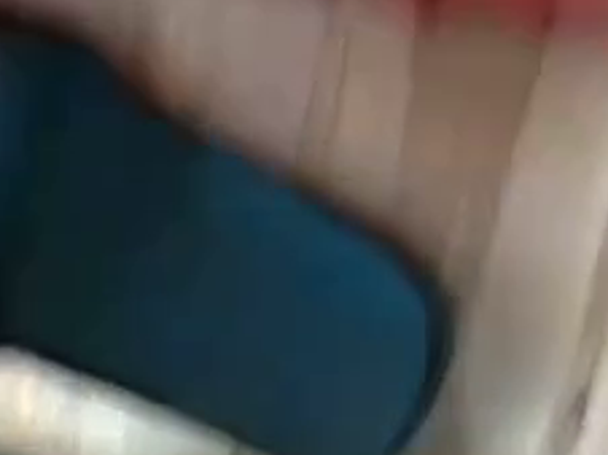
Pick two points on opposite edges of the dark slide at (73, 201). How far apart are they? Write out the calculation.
Real size ~ 8.9 cm
Edge pixels: (8, 345), (128, 83)
Apparent size = sqrt((128 - 8)**2 + (345 - 83)**2) = 288 px
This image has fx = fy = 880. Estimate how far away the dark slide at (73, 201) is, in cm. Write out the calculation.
Distance = focal length * real size / apparent size = 880 * 8.9 / 288 = 27.2 cm
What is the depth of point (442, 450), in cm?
27.4
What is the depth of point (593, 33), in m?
0.254
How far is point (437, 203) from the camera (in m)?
0.268
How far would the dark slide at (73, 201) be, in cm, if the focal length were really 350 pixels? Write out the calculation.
Distance = focal length * real size / apparent size = 350 * 8.9 / 288 = 10.8 cm
